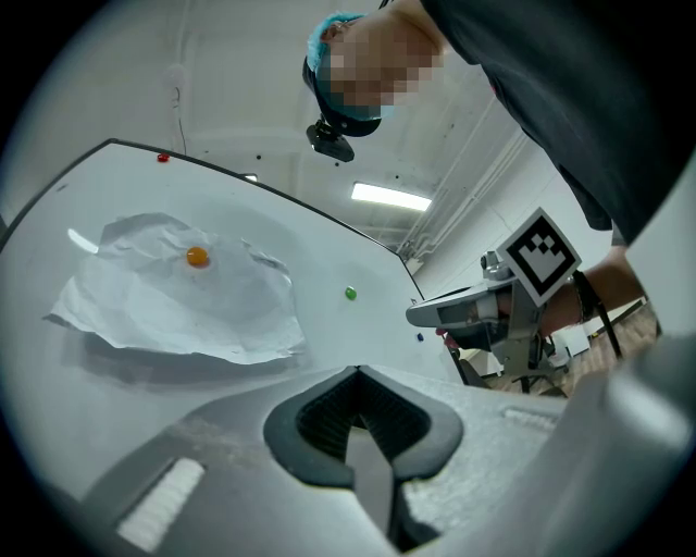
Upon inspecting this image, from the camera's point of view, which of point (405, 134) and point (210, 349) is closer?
point (210, 349)

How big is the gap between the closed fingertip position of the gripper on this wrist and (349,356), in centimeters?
18.1

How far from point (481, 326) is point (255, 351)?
269mm

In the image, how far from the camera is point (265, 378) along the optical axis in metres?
0.167

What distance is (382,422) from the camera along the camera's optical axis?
0.074 metres

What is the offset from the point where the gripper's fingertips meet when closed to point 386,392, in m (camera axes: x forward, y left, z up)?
(-0.037, -0.010, -0.004)

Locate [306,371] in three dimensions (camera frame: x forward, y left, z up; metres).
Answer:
(0.206, 0.061, -0.127)

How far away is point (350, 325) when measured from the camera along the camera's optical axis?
32.0 cm

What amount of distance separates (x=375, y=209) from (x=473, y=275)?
7.674 ft

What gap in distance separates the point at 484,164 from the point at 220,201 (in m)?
3.771

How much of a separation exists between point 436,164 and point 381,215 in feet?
4.860

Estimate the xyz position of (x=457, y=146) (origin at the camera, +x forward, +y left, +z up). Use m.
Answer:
(2.256, -2.020, 2.536)

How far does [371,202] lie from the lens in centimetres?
285.8

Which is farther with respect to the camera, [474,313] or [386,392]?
[474,313]

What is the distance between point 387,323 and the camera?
0.417 meters

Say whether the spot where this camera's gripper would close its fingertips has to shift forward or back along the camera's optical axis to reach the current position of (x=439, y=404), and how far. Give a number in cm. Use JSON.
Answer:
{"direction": "back", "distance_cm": 5.5}

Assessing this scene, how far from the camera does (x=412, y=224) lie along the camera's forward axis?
3.499 m

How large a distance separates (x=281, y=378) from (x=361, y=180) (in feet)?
9.580

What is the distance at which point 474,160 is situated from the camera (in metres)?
2.021

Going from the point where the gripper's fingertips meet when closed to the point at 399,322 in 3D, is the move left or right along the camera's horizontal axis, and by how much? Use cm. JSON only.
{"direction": "right", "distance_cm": 13.7}

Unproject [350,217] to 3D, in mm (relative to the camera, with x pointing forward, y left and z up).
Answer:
(2985, -7, 1197)

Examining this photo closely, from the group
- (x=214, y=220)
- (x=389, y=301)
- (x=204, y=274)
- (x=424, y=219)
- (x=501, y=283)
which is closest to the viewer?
(x=501, y=283)

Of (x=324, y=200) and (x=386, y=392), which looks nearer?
(x=386, y=392)

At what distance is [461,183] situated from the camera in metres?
2.381

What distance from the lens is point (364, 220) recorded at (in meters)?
3.116

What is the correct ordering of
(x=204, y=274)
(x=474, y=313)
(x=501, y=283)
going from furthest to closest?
(x=204, y=274), (x=474, y=313), (x=501, y=283)

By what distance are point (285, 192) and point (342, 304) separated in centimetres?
259.9
